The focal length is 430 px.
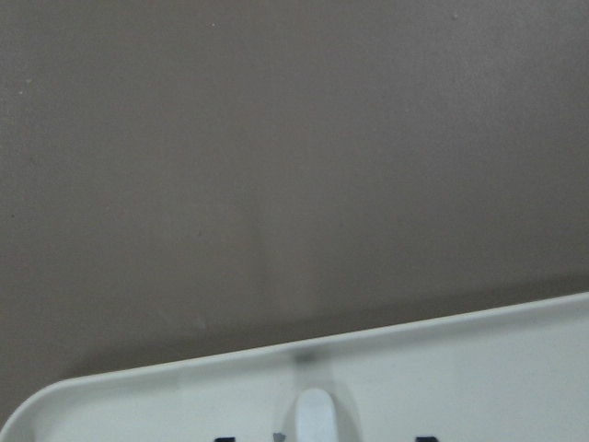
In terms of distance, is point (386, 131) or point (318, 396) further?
point (386, 131)

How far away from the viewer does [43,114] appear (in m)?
0.214

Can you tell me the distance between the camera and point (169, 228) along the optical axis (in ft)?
0.670

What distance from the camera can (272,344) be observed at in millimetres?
195

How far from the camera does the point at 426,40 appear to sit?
0.752 feet

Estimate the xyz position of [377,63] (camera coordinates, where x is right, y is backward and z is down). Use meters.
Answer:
(0.044, -0.226, -0.084)

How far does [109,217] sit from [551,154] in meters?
0.223

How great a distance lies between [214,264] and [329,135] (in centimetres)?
8.5

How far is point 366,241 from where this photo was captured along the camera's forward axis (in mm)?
206

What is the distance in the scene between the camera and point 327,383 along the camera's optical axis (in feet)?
0.624

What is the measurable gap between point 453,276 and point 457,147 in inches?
2.58

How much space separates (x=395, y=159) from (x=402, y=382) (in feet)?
0.347

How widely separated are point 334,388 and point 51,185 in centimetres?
16.4

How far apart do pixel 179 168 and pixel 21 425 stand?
0.424 feet

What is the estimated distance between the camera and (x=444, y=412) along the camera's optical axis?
0.189 meters

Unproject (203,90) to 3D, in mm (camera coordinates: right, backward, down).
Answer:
(-47, -219, -68)

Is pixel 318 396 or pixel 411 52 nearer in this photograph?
pixel 318 396

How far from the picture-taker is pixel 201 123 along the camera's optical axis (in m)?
0.216

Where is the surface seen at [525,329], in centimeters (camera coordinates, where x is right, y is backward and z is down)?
(10.7, -19.8, 4.9)

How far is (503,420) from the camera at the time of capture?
0.189 meters

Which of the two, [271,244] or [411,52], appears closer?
[271,244]
